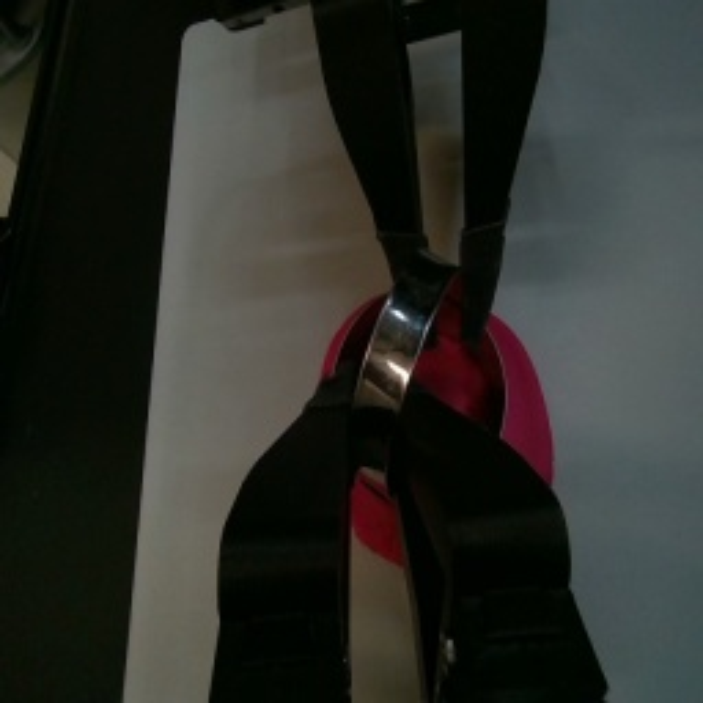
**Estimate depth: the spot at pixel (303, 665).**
The spot at pixel (303, 665) is at a depth of 65 mm.

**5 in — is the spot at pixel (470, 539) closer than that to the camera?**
yes

